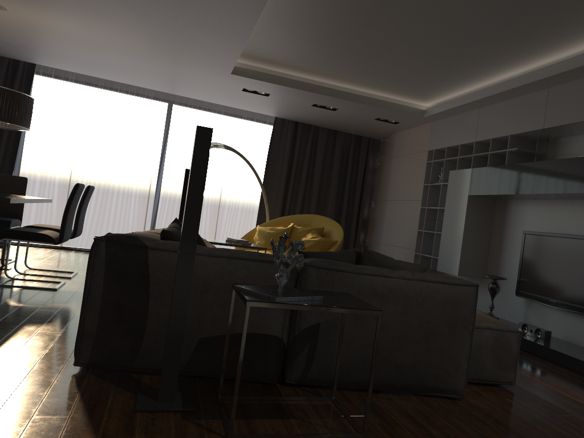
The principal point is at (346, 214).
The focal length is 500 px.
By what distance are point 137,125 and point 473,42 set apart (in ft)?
17.7

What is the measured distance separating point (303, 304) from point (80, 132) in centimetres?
667

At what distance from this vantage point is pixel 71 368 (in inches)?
101

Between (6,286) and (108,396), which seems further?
(6,286)

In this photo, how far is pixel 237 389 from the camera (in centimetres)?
200

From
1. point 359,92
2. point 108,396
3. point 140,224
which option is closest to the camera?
point 108,396

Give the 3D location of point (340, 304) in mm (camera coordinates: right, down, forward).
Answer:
(-29, 399, 2218)

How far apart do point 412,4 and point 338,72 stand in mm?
2086

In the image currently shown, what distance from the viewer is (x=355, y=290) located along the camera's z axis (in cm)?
276

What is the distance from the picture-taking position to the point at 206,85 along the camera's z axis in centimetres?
664

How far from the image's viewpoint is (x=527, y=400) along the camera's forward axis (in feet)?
10.0

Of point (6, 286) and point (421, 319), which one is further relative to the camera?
point (6, 286)

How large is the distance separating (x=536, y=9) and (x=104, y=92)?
6.33 metres

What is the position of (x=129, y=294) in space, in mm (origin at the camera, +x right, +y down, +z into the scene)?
(-1098, 407, 2533)

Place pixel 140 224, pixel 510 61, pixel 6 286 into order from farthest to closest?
pixel 140 224 > pixel 510 61 > pixel 6 286

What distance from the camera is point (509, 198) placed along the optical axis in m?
5.60

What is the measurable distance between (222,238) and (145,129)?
6.83 feet

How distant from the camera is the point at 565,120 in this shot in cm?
459

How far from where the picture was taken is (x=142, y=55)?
5.66 meters

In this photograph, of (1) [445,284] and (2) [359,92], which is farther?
(2) [359,92]

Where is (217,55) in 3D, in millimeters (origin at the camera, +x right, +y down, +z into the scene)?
(-1357, -1667, 5262)

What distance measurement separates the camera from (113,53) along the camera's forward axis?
5.73m

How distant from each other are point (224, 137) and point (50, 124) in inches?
98.2
